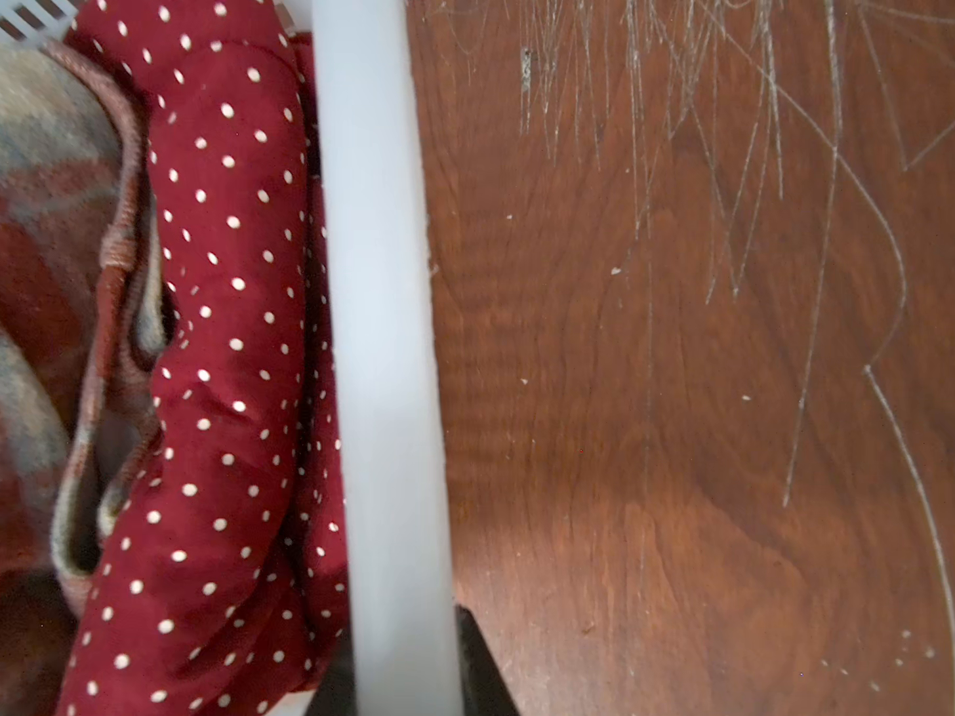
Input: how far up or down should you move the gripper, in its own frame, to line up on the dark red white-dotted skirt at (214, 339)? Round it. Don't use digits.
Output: four centimetres up
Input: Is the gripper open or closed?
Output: It looks partly open, with a dark jaw visible on each side of a white bar.
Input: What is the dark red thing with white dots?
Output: It is a piece of polka-dot fabric, possibly a garment.
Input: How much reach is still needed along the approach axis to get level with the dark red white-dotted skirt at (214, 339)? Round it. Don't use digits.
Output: seven centimetres
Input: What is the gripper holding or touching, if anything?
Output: It seems to be gripping the white rim of what looks like a laundry basket, though the contact itself is hard to see.
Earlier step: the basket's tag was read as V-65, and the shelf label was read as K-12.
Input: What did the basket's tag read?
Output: V-65
